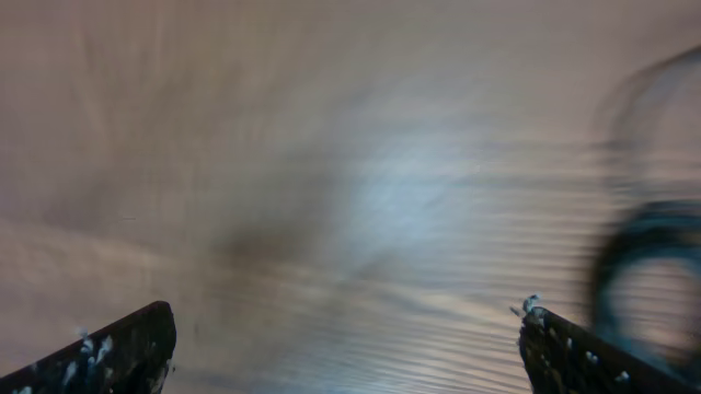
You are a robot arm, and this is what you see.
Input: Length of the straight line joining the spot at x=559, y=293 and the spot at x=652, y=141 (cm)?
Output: 12.4 centimetres
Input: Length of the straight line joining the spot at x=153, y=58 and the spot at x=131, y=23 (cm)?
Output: 2.7 centimetres
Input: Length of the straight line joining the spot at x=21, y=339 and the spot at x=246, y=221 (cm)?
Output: 15.2 centimetres
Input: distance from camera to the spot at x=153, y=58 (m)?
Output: 0.228 metres
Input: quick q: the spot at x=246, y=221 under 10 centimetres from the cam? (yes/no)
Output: No
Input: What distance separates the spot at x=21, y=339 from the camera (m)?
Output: 0.213 metres
